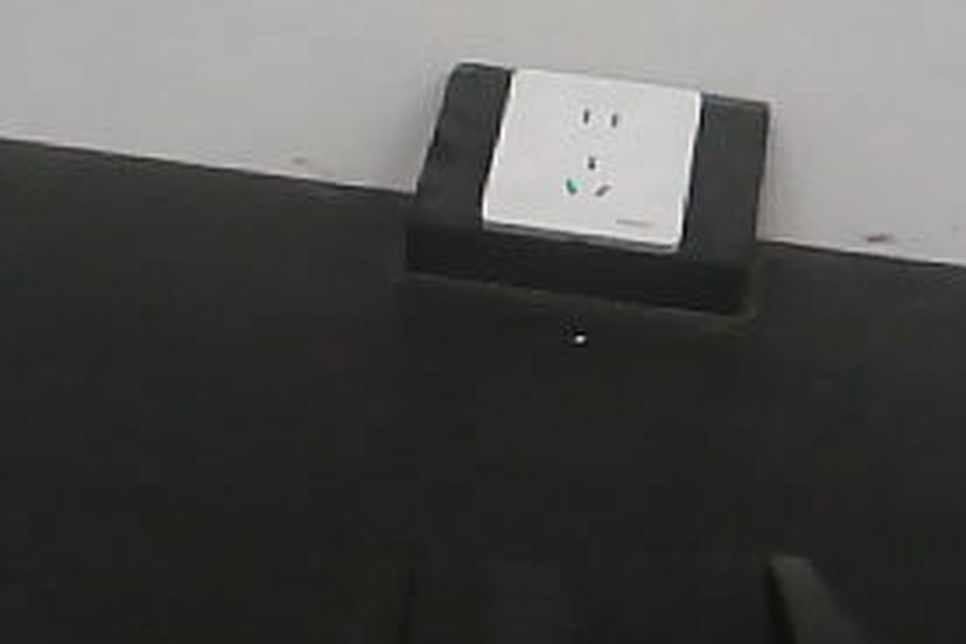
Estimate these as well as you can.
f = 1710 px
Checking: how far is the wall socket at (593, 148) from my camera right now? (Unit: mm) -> About 752mm
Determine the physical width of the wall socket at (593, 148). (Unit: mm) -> About 87mm
